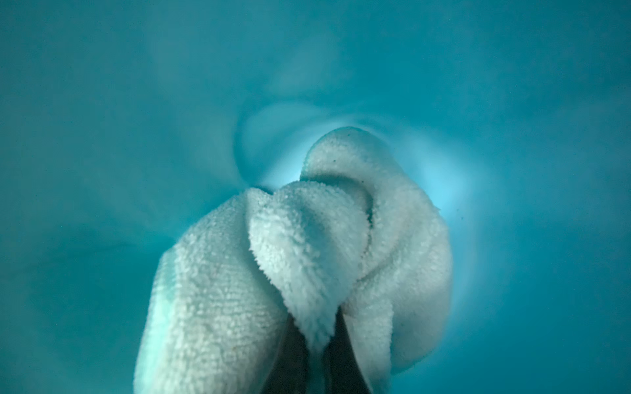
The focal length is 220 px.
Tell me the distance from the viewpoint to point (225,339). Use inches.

2.9 inches

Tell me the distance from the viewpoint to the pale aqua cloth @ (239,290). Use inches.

3.1 inches

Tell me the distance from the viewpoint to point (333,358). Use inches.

2.4 inches

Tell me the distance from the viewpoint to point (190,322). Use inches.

3.0 inches

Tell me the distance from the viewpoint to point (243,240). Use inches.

3.6 inches

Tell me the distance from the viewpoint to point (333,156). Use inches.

3.6 inches

